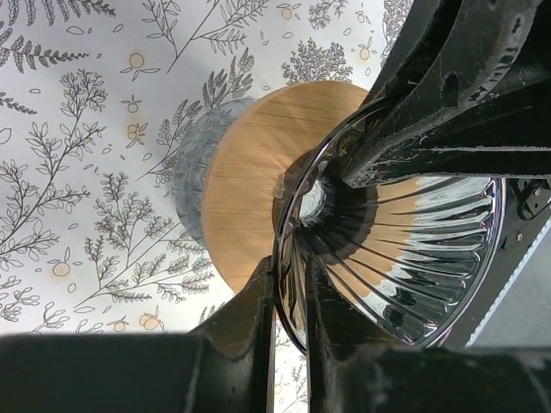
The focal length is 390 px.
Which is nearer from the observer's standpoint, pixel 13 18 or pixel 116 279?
pixel 13 18

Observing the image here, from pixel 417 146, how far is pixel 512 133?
0.030 metres

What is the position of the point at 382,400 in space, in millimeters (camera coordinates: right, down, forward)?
(11, 19, 37)

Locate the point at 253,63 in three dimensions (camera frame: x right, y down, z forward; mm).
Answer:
(-15, -98, 268)

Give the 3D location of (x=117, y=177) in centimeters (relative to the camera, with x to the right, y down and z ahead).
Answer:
(-9.8, -1.8, 24.6)

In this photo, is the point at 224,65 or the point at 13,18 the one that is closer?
the point at 13,18

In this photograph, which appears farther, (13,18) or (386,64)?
(13,18)

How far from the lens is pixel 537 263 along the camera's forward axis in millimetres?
473

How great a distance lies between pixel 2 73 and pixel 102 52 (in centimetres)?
5.1

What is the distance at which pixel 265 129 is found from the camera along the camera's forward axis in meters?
0.165

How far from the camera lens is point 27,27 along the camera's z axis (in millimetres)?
212

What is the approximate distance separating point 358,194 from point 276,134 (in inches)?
2.35

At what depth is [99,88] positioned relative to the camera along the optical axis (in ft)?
0.761

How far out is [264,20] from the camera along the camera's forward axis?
0.266 metres

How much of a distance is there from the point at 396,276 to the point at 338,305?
115 millimetres

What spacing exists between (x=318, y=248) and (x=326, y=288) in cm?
8.6

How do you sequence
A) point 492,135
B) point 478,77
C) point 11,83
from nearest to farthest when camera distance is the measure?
point 478,77
point 492,135
point 11,83

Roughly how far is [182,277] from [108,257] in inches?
2.01

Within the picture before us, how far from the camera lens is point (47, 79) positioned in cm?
22.1

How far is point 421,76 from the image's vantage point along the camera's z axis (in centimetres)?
11.7

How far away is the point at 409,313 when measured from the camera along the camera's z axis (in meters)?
0.192

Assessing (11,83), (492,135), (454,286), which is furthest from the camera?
(11,83)

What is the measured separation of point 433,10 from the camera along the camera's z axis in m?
0.099
